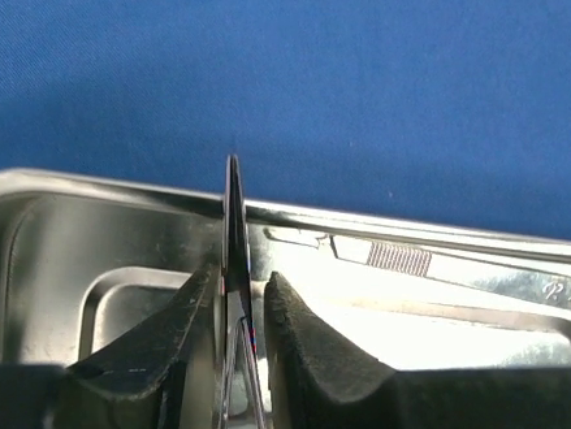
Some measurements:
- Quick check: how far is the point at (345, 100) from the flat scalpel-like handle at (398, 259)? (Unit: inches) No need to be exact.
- It comes to 2 inches.
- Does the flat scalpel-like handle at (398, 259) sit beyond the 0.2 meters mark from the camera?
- no
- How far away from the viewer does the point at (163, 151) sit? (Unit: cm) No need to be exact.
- I'd estimate 15 centimeters.
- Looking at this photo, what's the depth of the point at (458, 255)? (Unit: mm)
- Its depth is about 172 millimeters.
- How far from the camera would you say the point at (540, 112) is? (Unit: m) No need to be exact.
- It's roughly 0.17 meters from the lens.
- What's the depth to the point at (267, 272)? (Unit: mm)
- It's 162 millimeters away.
